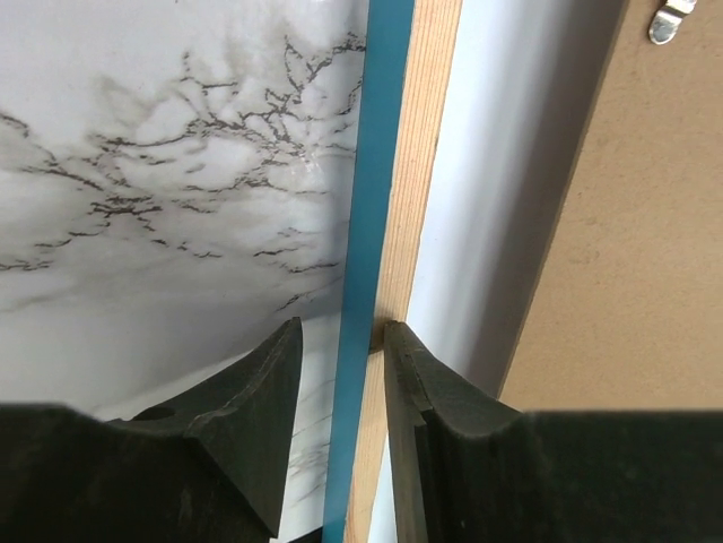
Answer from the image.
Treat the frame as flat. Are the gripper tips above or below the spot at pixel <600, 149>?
below

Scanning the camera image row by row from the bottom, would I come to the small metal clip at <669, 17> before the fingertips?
no

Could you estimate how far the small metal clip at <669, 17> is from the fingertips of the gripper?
14.7 centimeters

